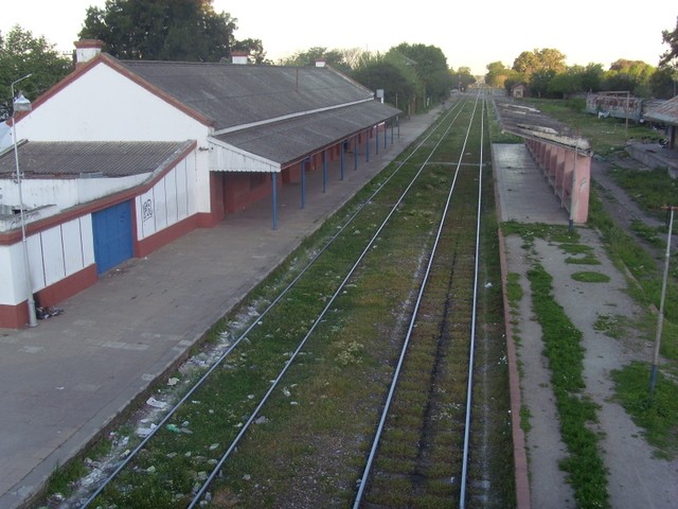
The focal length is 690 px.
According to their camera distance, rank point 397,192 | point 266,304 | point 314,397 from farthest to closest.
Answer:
point 397,192 → point 266,304 → point 314,397

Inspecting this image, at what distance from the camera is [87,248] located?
51.2 ft

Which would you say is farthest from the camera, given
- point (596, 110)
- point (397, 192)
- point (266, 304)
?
point (596, 110)

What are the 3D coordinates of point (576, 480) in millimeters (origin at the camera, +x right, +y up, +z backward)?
(2749, -2615, -7953)

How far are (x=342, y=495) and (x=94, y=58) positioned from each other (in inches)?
685

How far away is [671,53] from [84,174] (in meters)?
66.6

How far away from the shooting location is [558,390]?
1029cm

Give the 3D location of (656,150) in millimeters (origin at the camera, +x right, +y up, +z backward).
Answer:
(18391, 6048, -39875)

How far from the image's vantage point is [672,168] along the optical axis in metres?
32.1

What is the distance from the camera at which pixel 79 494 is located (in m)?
8.09

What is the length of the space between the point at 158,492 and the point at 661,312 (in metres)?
7.23

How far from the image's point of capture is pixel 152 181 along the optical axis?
1841cm

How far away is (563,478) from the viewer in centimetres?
805

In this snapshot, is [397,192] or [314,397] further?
[397,192]

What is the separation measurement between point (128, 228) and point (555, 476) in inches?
507

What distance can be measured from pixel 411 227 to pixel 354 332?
32.8 ft

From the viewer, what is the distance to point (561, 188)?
2566cm

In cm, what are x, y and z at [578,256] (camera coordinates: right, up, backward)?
(641, -4, -1839)

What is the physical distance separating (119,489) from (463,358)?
6.25 meters

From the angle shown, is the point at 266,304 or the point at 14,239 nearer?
the point at 14,239

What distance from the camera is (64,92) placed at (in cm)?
2167

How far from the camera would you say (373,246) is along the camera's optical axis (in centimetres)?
2008

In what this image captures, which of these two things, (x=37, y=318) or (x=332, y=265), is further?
(x=332, y=265)
